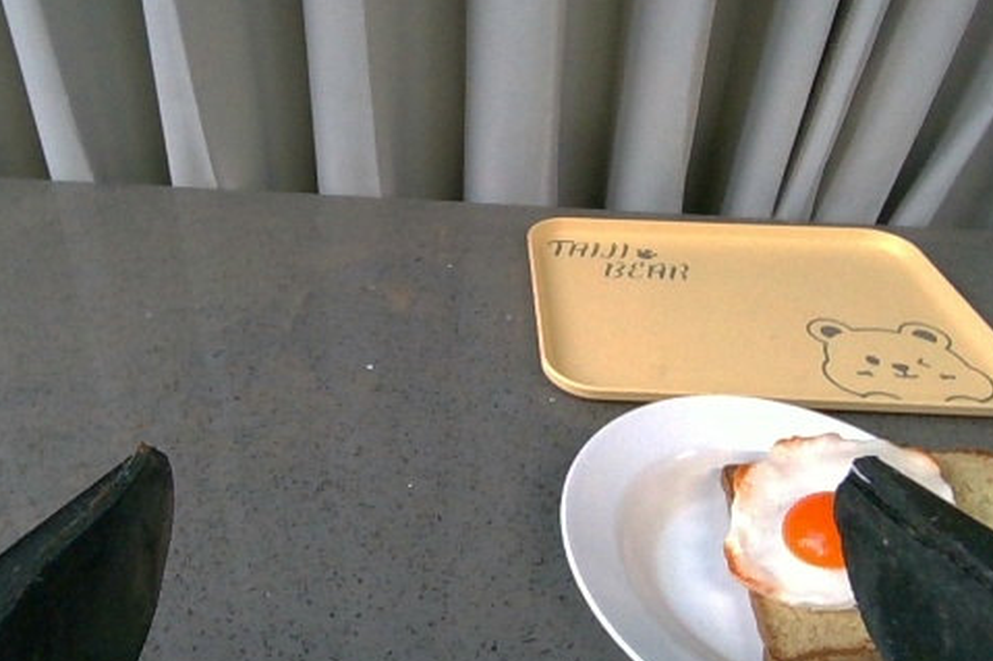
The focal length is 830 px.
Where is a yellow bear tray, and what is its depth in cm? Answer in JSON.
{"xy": [757, 313], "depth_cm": 57.7}
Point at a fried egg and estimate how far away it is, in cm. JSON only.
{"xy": [809, 521], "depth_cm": 36.6}
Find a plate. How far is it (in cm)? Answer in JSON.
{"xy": [656, 521], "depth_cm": 41.0}
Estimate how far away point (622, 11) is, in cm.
64.7
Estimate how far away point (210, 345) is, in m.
0.548
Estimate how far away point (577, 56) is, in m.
0.661
